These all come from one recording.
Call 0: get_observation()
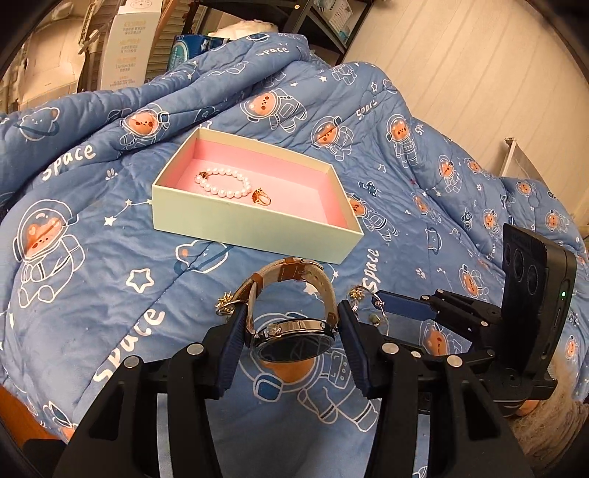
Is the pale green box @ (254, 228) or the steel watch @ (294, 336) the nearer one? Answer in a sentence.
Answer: Of the pale green box @ (254, 228) and the steel watch @ (294, 336), nearest the camera position is the steel watch.
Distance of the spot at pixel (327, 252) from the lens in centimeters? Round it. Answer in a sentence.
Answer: The depth at the spot at pixel (327, 252) is 23 centimeters.
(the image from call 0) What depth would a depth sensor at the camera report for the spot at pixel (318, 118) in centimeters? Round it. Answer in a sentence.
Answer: The spot at pixel (318, 118) lies at roughly 37 centimeters from the camera.
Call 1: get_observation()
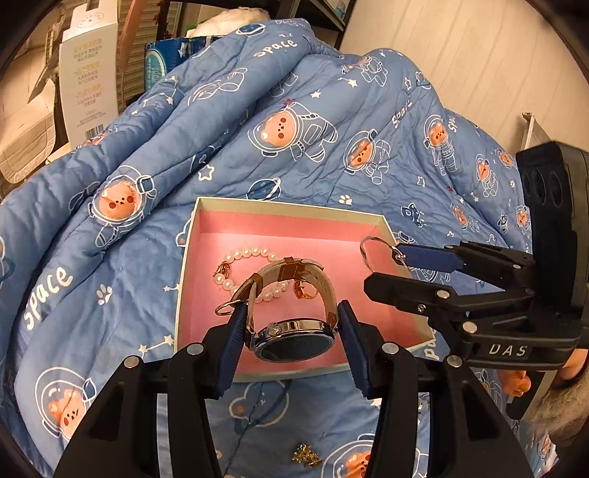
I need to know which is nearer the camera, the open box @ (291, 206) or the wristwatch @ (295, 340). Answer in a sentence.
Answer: Of the two, the open box @ (291, 206) and the wristwatch @ (295, 340), the one nearest the camera is the wristwatch.
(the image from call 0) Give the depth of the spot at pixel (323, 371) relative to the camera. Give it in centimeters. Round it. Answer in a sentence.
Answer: Relative to the camera, the spot at pixel (323, 371) sits at a depth of 15 centimeters.
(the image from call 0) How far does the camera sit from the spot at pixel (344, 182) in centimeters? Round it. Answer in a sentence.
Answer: The estimated depth of the spot at pixel (344, 182) from the camera is 40 centimeters.
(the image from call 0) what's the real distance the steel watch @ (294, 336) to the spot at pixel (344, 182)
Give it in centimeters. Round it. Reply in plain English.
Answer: Straight-line distance, the steel watch @ (294, 336) to the spot at pixel (344, 182): 36 centimeters.
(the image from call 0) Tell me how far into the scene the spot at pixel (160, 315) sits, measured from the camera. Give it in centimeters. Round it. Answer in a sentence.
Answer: In camera coordinates, the spot at pixel (160, 315) has a depth of 13 centimeters.
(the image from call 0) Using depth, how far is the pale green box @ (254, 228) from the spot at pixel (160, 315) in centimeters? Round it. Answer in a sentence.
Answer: Going straight from the pale green box @ (254, 228) to the spot at pixel (160, 315) covers 11 centimeters.
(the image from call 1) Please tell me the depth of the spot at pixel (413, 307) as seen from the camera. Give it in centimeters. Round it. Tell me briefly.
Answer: The depth of the spot at pixel (413, 307) is 10 centimeters.
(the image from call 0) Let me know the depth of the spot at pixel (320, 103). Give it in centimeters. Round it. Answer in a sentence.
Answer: The z-distance from the camera to the spot at pixel (320, 103) is 35 centimeters.
